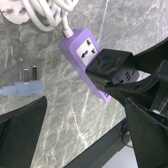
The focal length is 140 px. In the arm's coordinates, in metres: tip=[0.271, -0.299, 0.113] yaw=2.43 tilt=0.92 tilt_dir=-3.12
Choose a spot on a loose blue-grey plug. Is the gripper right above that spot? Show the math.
Loose blue-grey plug: pixel (27, 85)
Where the gripper would land: (43, 81)
Gap right in the image ≈ -0.035 m
Gap up in the image ≈ 0.008 m, ignoring height (the point only appears below the landing spot because of the viewpoint)
Image right, in the arm's axes = (cos(yaw), sin(yaw)) = (cos(2.43), sin(2.43)) = (-0.757, 0.653)
Image up, in the arm's axes = (-sin(yaw), cos(yaw)) = (-0.653, -0.757)
Move = gap right × image right + gap up × image up = -0.035 × (-0.757, 0.653) + 0.008 × (-0.653, -0.757) = (0.021, -0.029) m
Goal = tip + move = (0.271, -0.299) + (0.021, -0.029) = (0.292, -0.328) m
Length of the move = √(0.021² + (-0.029)²) = 0.036 m
Lined up (within 0.02 m)? 0.036 ≥ 0.02, so no
